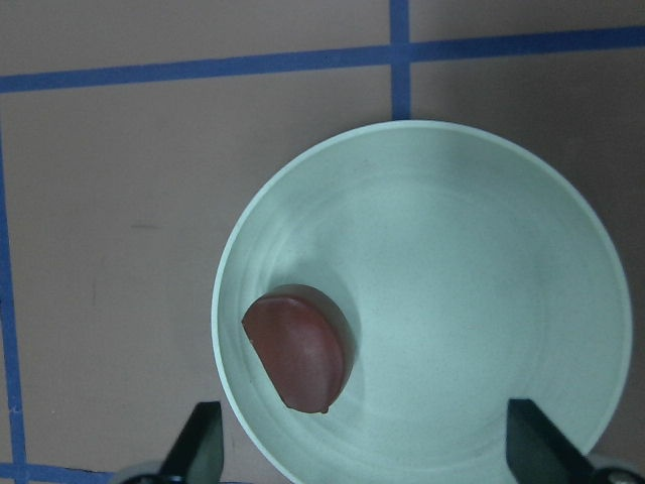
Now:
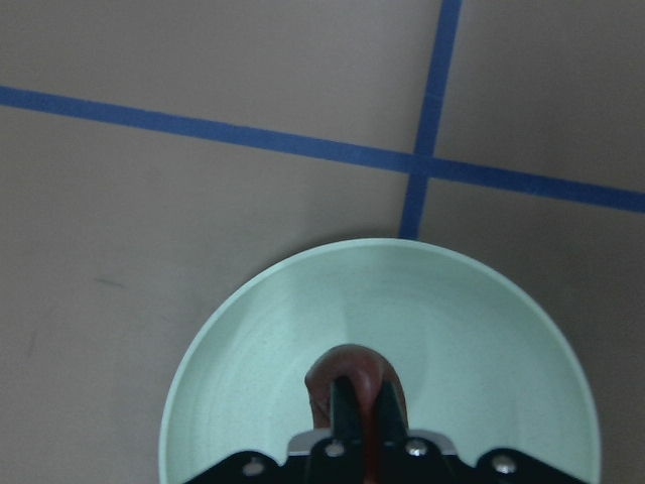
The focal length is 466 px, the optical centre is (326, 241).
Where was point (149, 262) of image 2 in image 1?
[175, 202]
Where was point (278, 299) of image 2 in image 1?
[292, 207]
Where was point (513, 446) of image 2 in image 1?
[545, 303]
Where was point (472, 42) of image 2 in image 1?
out of view
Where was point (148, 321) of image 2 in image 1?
[185, 254]
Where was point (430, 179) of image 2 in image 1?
[412, 64]
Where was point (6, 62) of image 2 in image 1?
[16, 53]
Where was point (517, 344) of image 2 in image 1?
[526, 201]
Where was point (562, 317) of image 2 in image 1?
[570, 168]
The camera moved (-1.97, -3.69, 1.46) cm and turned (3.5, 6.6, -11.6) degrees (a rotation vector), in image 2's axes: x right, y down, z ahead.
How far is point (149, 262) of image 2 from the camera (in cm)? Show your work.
Same point in image 1: (175, 202)
Lens distortion: small
Corrected for the turn = (175, 202) rotated by (-3.5, -6.6, 11.6) degrees = (123, 193)
Parallax in y = 193 - 262 = -69 px
Pixels from centre = 193 - 241 = -48 px
Depth = (focal length × move down - pixels from centre × move ahead) / parallax = (466 × (-3.69) - (-48) × 1.46) / (-69) = (-1719.54 - (-70.08)) / (-69) = -1649.46 / (-69) = 23.9 cm
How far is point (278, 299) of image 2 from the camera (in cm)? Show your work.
Same point in image 1: (292, 207)
Lens distortion: small
Corrected for the turn = (292, 207) rotated by (-3.5, -6.6, 11.6) degrees = (243, 223)
Parallax in y = 223 - 299 = -76 px
Pixels from centre = 223 - 241 = -18 px
Depth = (focal length × move down - pixels from centre × move ahead) / parallax = (466 × (-3.69) - (-18) × 1.46) / (-76) = (-1719.54 - (-26.28)) / (-76) = -1693.26 / (-76) = 22.3 cm
